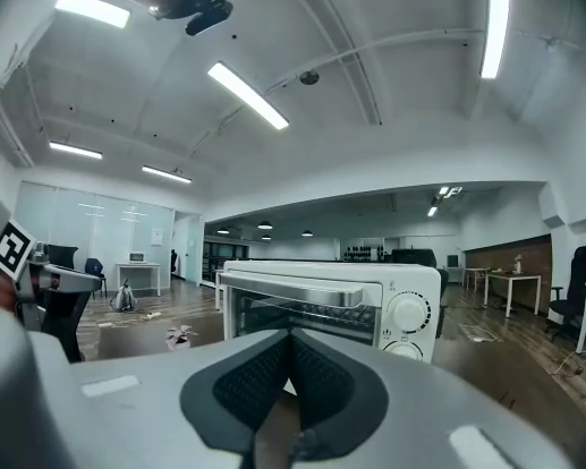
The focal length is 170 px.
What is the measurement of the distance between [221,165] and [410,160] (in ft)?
11.755

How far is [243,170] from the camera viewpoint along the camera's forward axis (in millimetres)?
3466

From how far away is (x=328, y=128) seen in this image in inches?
95.27

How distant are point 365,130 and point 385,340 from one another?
8.934ft

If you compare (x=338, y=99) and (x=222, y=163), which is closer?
(x=338, y=99)

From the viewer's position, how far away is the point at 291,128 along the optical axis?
2.453 m

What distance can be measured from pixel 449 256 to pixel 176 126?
231.31 inches

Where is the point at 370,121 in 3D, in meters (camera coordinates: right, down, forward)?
(1.058, -1.564, 2.041)

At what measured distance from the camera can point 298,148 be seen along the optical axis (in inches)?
107.39

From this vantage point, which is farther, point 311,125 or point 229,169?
point 229,169

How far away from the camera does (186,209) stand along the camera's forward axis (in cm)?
415.7

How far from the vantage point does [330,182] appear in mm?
2438

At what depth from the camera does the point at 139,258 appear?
9.981 ft

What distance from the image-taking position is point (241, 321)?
388 mm

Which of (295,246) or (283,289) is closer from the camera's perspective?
(283,289)

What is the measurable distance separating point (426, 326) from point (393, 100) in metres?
2.590

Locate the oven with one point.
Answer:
[322,304]

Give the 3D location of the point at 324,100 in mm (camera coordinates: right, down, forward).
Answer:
(414, -1748, 1914)
